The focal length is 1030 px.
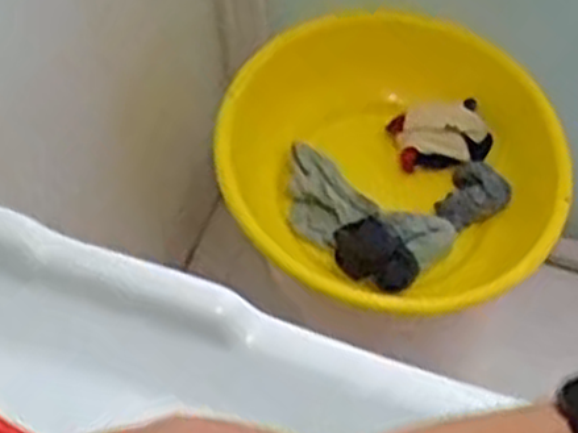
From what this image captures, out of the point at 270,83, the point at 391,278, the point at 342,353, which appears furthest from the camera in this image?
the point at 270,83

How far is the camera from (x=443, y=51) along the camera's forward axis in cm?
111.2

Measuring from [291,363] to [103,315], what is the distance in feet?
0.366

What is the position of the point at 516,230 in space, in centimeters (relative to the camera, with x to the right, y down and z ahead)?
(23.2, 1.5, 103.7)

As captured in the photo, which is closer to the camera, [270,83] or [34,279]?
[34,279]

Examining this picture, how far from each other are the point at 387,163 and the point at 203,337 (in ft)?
1.920

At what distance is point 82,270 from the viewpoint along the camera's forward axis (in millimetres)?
609

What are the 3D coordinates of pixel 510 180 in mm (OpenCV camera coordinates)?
(239, -38, 1096)

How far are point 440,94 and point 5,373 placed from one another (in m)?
0.664

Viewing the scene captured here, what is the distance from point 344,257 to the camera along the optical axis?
1048mm

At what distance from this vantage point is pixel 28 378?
60.9cm

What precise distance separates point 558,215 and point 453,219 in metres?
0.124

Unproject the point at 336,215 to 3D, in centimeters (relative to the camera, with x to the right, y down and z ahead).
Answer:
(5.0, -0.2, 108.0)

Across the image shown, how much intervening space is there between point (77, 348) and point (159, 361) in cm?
4.7

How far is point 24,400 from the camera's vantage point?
0.608 m

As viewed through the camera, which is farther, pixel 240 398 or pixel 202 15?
pixel 202 15

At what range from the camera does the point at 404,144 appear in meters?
1.147

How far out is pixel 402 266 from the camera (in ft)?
3.428

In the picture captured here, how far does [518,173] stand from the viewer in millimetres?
1091

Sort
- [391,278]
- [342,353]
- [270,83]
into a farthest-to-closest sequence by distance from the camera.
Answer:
1. [270,83]
2. [391,278]
3. [342,353]

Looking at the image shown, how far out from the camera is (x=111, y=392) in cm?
61.1

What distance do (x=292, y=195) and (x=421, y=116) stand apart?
173mm
